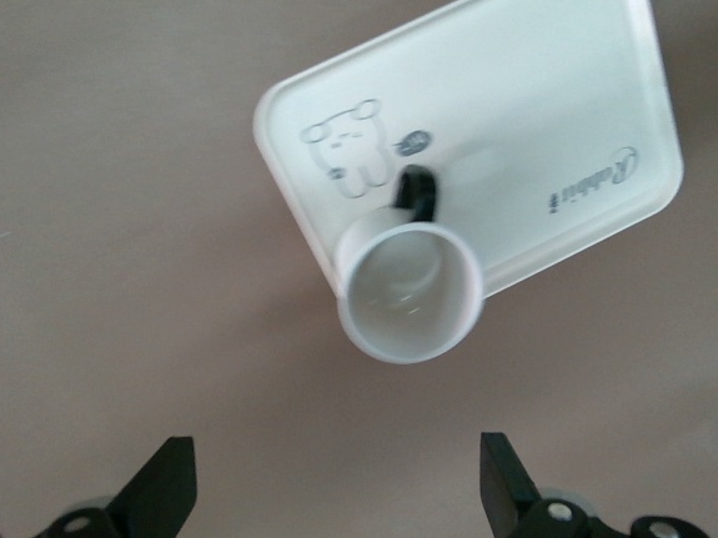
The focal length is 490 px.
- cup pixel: column 412, row 288
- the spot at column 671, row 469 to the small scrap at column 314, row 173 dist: small scrap not visible
